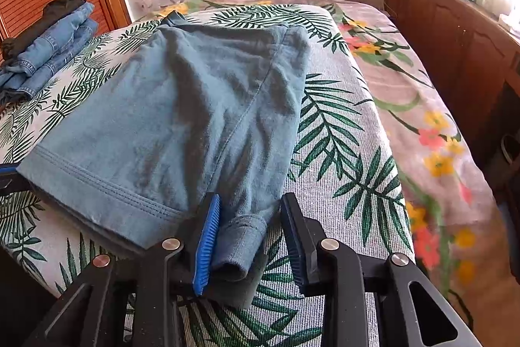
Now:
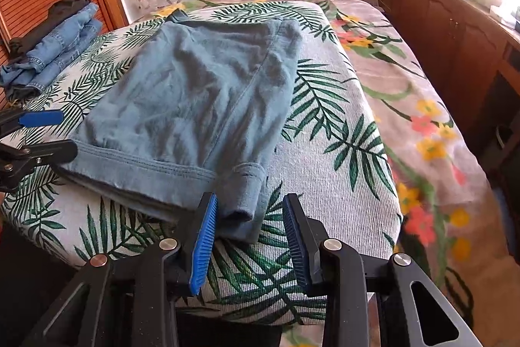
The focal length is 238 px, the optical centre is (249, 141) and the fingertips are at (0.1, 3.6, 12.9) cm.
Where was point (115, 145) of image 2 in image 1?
[96, 169]
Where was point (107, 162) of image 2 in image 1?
[86, 189]
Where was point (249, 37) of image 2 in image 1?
[249, 45]
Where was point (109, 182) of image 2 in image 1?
[86, 214]
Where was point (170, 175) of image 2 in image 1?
[155, 218]
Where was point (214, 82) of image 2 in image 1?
[208, 99]
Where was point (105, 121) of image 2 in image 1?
[88, 138]
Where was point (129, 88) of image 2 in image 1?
[116, 100]
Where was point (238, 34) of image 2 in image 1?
[237, 41]
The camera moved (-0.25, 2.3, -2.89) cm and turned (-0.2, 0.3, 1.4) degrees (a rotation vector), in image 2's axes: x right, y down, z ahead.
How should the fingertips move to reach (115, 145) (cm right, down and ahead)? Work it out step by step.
In image 1: (96, 169)
Lens distortion: too large to triangulate
Depth ≈ 16.5 cm
Right of the camera ≈ -10.5 cm
Down from the camera ≈ 0.3 cm
From the fingertips = (right, down, depth) - fingertips = (-10.5, 0.3, 16.5) - (0.1, 3.6, 12.9) = (-10.6, -3.3, 3.6) cm
If I closed now, would that point be between the fingertips? no
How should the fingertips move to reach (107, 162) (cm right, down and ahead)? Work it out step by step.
In image 1: (86, 189)
Lens distortion: too large to triangulate
Depth ≈ 15.6 cm
Right of the camera ≈ -10.7 cm
Down from the camera ≈ 1.6 cm
From the fingertips = (right, down, depth) - fingertips = (-10.7, 1.6, 15.6) - (0.1, 3.6, 12.9) = (-10.8, -2.0, 2.7) cm
If I closed now, would that point be between the fingertips? no
